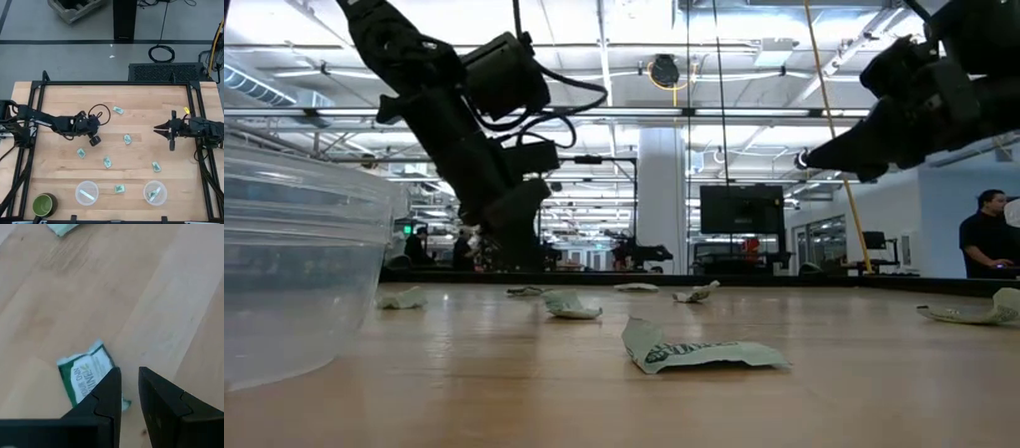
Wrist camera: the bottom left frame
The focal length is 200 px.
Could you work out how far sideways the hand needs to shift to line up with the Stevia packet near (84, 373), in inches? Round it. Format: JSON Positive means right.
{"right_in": -1}
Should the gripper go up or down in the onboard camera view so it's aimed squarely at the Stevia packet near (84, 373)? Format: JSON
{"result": "down"}
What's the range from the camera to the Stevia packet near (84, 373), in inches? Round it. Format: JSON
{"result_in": 5}
